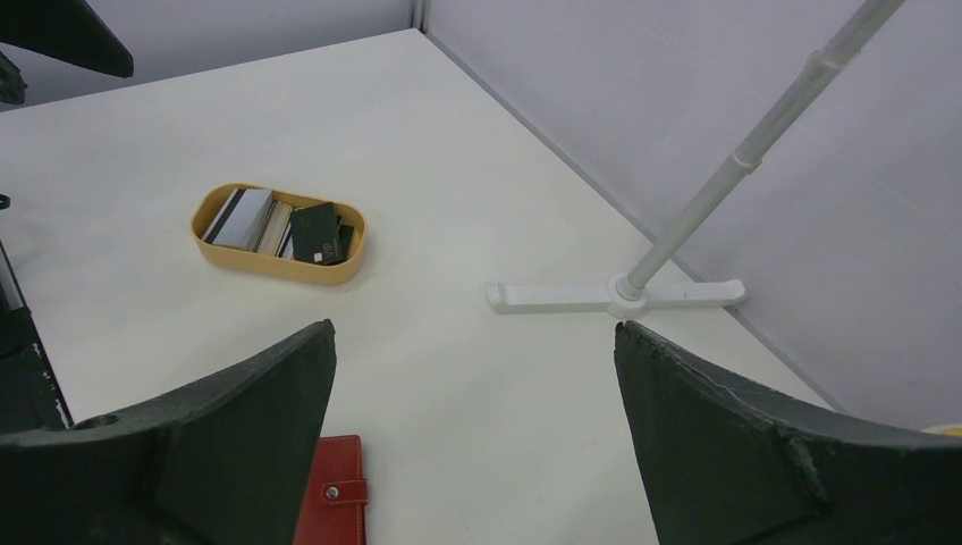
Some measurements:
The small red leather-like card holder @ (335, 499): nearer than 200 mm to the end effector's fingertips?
no
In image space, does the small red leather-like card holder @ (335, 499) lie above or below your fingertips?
below
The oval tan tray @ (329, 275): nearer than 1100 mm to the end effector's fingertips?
yes
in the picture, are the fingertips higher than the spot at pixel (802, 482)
yes
